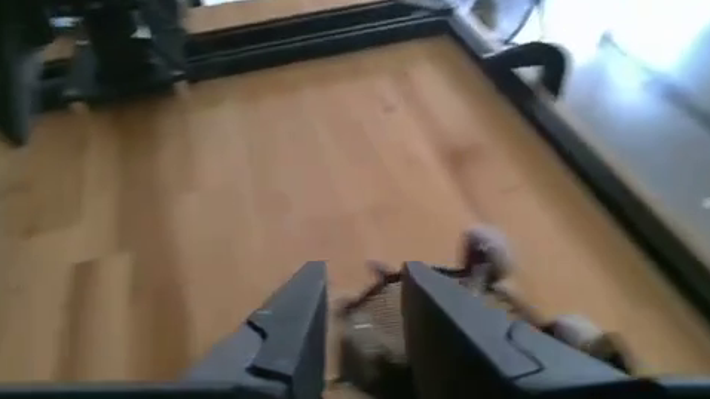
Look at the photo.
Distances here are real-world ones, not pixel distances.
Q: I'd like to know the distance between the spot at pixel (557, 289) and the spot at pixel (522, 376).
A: Approximately 29.9 centimetres.
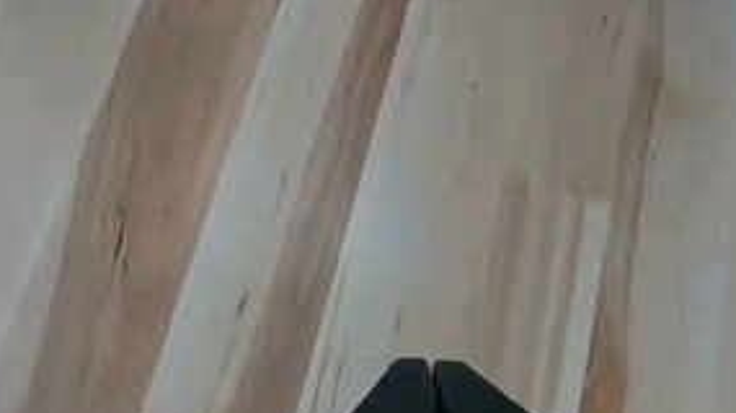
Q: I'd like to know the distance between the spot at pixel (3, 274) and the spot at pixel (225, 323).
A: Approximately 6.7 centimetres.
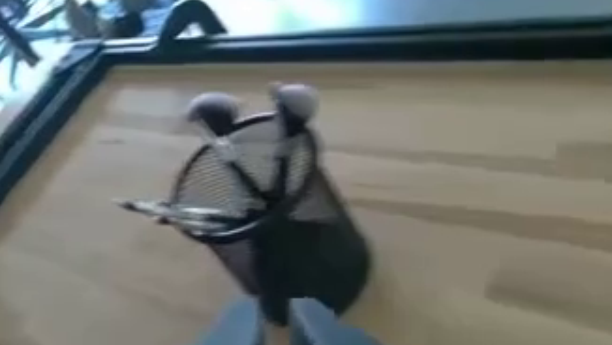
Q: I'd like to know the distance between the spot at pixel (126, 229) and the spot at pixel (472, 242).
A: Approximately 28.3 centimetres.
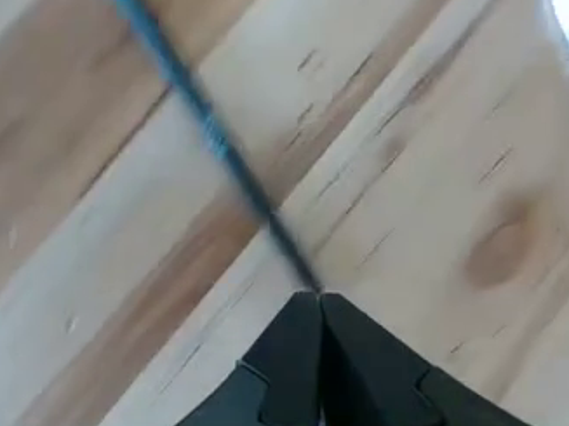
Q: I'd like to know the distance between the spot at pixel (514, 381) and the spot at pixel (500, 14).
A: Approximately 11.8 centimetres.
